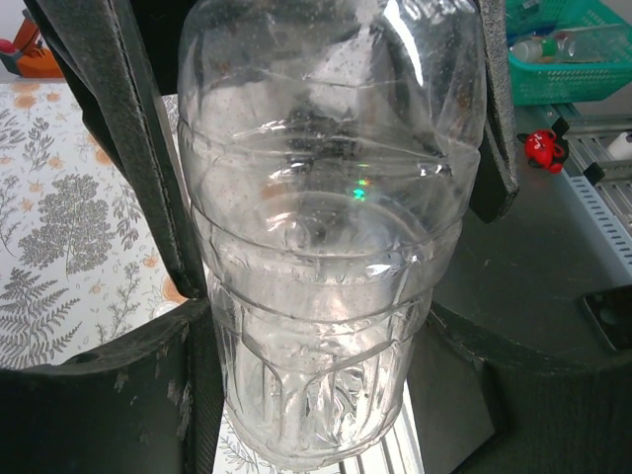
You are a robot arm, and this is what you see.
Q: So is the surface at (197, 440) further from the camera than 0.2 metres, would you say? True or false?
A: False
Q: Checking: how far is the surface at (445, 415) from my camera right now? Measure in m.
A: 0.087 metres
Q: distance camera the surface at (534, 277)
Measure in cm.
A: 52.3 centimetres
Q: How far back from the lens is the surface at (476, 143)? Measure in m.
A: 0.087 metres
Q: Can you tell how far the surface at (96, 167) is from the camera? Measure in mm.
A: 534 millimetres
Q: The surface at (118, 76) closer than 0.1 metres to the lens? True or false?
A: True
